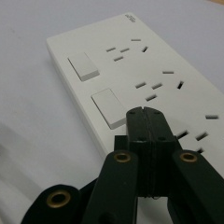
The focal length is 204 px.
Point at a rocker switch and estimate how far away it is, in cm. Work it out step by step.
Location: (111, 109)
Edges: (102, 113), (119, 102)
Size in pixels = √((119 - 102)² + (113 - 102)²) = 20 px
Physical size ≈ 1.3 cm
Depth = focal length · physical size / size in pixels = 204 · 1.3 / 20 = 13.3 cm
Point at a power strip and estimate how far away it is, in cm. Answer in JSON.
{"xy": [160, 89], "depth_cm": 13.3}
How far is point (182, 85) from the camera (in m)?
0.14
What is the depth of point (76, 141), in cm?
14.0
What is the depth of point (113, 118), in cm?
12.0
